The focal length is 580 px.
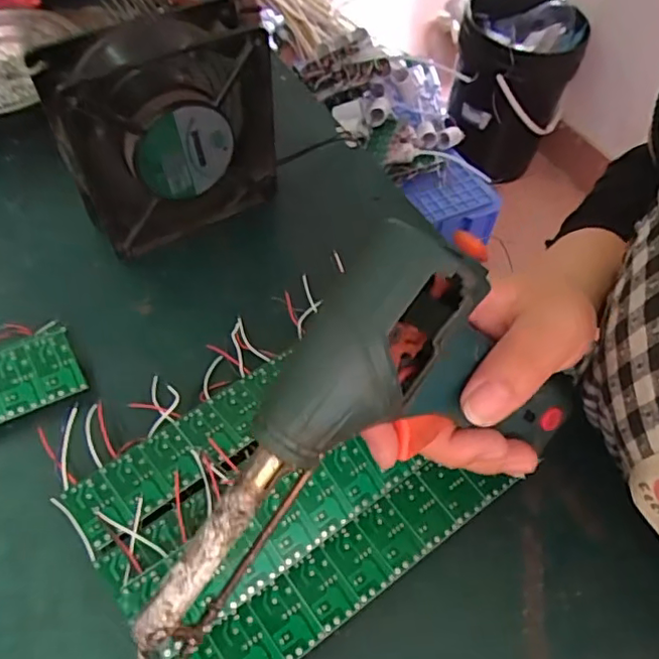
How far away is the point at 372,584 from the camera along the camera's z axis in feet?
0.850

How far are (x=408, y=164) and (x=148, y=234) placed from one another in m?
0.628

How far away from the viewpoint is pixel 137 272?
0.377 meters

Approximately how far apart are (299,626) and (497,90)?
152.6 centimetres

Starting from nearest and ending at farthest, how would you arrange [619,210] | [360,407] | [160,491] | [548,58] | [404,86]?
1. [360,407]
2. [160,491]
3. [619,210]
4. [404,86]
5. [548,58]

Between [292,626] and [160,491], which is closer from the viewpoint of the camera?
[292,626]

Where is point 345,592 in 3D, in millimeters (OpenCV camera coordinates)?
(7, 119, 256)

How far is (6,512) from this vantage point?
0.288 m

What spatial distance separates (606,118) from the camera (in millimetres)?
1688

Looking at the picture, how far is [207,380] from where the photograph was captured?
0.332 m

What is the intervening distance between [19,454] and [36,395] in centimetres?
3.1

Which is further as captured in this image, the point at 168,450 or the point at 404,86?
the point at 404,86

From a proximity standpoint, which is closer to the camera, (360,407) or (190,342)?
(360,407)

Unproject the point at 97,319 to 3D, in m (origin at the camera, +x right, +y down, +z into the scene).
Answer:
(-0.138, -0.005, 0.354)

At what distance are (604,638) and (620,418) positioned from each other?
115 mm

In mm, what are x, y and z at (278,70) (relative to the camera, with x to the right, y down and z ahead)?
(-42, -213, 503)

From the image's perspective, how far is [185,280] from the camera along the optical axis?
387 mm

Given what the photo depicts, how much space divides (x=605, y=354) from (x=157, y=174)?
0.855 ft

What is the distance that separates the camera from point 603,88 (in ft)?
5.268

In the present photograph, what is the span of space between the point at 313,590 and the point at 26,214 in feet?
1.006

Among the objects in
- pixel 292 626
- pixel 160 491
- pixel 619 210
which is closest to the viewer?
pixel 292 626

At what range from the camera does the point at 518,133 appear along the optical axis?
165.8cm

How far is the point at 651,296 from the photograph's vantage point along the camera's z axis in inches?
8.70
